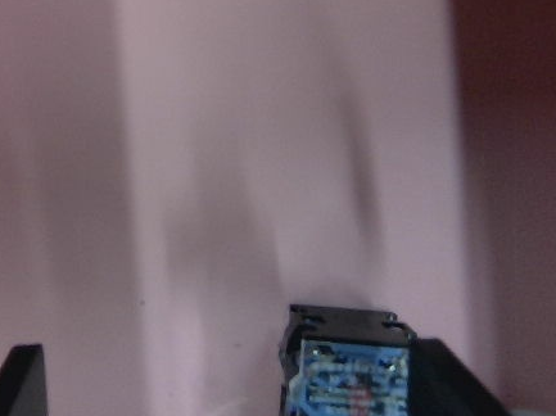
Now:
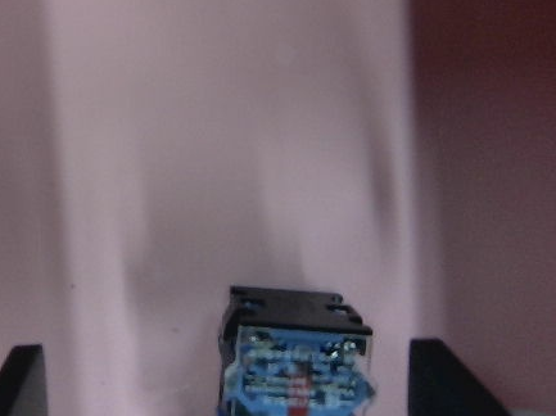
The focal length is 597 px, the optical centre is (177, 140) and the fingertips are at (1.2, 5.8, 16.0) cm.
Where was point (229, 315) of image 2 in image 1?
[290, 331]
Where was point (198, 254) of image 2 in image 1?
[259, 274]
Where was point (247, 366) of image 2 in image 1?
[310, 377]
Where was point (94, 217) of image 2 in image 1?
[161, 237]
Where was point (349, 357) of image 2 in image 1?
[406, 370]
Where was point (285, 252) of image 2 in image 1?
[343, 274]
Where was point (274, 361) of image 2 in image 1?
[335, 373]
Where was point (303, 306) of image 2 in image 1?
[361, 322]
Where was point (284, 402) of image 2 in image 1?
[345, 412]
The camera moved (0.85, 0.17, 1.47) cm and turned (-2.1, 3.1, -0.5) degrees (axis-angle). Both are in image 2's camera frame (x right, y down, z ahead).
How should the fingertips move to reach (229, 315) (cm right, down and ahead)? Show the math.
In image 1: (290, 331)
Lens distortion: small
Without the rotation = (290, 331) rotated by (2.1, -3.1, 0.5) degrees = (254, 306)
Parallax in x = 254 − 229 = 25 px
Pixels from centre = 254 − 177 = 77 px
Depth = (focal length × move right − pixels from centre × move ahead) / parallax = (597 × 0.85 − 77 × 1.47) / 25 = (507.45 − 113.19) / 25 = 394.26 / 25 = 15.8 cm
Right of the camera = (x − centre x) × depth / focal length = (229 − 177) × 15.8 / 597 = 1.4 cm
Down from the camera = (y − centre y) × depth / focal length = (315 − 140) × 15.8 / 597 = 4.6 cm
Offset = (right, down, depth) − fingertips = (1.4, 4.6, 15.8) − (1.2, 5.8, 16.0) = (0.2, -1.2, -0.2) cm
Would the fingertips close on that exact spot? maybe
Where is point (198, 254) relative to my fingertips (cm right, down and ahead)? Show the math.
In image 1: (259, 274)
Lens distortion: small
Without the rotation = (259, 274) rotated by (2.1, -3.1, 0.5) degrees = (225, 251)
Parallax in x = 225 − 198 = 27 px
Pixels from centre = 225 − 177 = 48 px
Depth = (focal length × move right − pixels from centre × move ahead) / parallax = (597 × 0.85 − 48 × 1.47) / 27 = (507.45 − 70.56) / 27 = 436.89 / 27 = 16.2 cm
Right of the camera = (x − centre x) × depth / focal length = (198 − 177) × 16.2 / 597 = 0.6 cm
Down from the camera = (y − centre y) × depth / focal length = (254 − 140) × 16.2 / 597 = 3.1 cm
Offset = (right, down, depth) − fingertips = (0.6, 3.1, 16.2) − (1.2, 5.8, 16.0) = (-0.6, -2.7, 0.2) cm
Would the fingertips close on that exact spot? no
